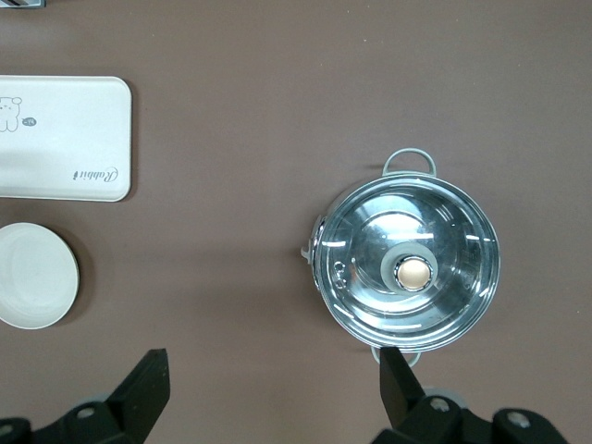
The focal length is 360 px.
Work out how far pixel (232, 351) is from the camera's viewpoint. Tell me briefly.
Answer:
Estimated at 648 mm.
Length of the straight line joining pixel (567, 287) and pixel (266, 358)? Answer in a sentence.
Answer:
They're about 520 mm apart.
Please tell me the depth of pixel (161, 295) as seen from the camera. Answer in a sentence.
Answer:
The camera is 655 mm from pixel (161, 295).
